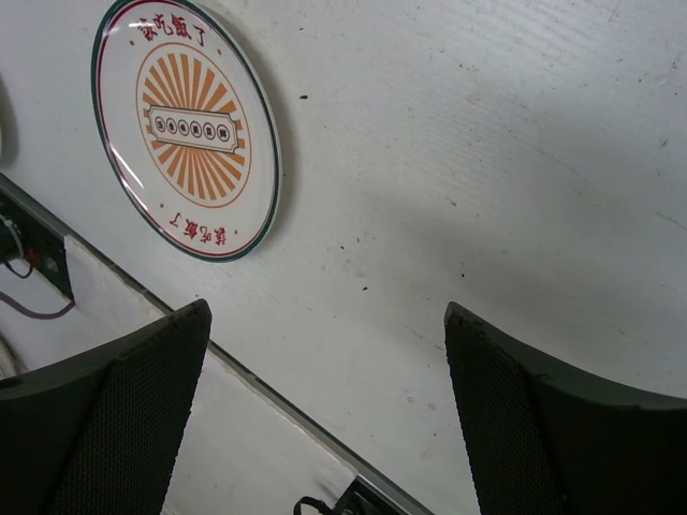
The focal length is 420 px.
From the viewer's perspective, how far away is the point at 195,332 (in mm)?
135

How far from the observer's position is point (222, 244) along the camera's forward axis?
12.47 inches

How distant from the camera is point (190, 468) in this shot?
23.34 inches

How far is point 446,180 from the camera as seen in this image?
0.219 m

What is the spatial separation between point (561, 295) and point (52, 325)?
0.708 m

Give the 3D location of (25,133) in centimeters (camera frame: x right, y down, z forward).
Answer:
(-33.0, -13.5, 43.1)

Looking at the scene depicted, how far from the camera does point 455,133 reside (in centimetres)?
20.6

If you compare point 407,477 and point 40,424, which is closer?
point 40,424

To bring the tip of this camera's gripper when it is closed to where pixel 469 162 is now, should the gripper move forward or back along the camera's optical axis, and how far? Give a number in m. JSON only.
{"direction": "forward", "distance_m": 0.059}

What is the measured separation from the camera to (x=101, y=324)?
0.531m

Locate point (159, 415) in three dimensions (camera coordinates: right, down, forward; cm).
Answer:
(-4.8, 4.0, 10.9)

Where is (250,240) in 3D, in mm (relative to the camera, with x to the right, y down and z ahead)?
(-65, -16, 292)

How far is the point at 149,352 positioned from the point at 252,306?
25.3cm

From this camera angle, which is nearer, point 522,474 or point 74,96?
point 522,474

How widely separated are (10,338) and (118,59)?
2.501ft

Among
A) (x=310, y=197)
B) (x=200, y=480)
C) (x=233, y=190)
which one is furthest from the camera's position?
(x=200, y=480)

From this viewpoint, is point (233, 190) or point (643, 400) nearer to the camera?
point (643, 400)

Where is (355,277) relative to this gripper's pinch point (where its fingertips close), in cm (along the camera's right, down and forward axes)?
(1.4, -0.8, 13.0)

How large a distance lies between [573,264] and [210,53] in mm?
236

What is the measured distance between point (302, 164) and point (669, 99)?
0.601ft

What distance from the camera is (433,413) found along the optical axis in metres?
0.297

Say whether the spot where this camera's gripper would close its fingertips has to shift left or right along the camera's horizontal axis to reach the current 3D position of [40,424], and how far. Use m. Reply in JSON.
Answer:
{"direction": "left", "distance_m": 0.042}

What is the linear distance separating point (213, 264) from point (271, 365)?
10.3cm

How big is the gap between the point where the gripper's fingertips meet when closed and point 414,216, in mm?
108

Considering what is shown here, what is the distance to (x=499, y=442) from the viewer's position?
0.317 feet

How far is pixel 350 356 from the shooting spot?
316mm

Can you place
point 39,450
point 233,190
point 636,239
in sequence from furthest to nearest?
1. point 233,190
2. point 636,239
3. point 39,450
